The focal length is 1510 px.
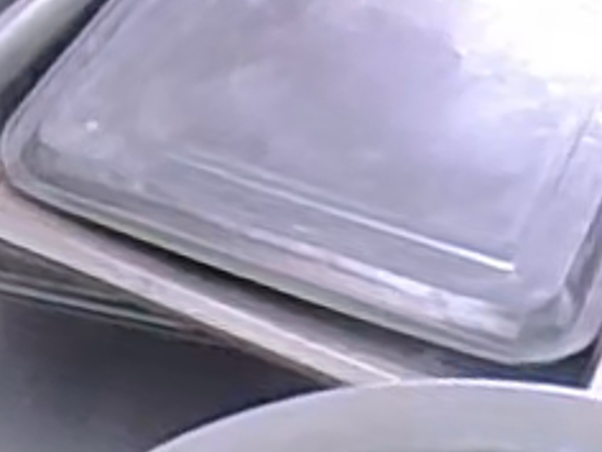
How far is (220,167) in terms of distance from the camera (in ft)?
2.624

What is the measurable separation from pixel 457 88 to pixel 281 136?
105 mm

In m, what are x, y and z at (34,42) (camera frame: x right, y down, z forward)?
(-0.155, -0.107, 0.876)

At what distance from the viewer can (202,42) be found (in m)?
0.875

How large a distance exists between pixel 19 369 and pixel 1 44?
185 mm

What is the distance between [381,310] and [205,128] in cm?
15.7

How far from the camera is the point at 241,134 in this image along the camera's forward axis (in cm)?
84.0

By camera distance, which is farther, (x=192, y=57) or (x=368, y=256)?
(x=192, y=57)

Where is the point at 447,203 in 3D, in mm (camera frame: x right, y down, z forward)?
(76, -12, 779)

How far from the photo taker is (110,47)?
87.4 centimetres

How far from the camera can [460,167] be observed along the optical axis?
31.77 inches

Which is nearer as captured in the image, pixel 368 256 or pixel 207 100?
pixel 368 256

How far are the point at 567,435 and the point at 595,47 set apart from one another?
1.184ft

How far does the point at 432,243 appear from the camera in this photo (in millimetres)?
759

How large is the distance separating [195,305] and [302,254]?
7.9 cm

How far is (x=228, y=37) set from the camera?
0.878 metres

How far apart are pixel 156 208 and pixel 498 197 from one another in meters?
0.179

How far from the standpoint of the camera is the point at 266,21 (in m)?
0.885

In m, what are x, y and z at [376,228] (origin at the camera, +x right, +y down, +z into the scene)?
(0.038, 0.001, 0.769)

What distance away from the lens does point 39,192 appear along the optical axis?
0.819 metres
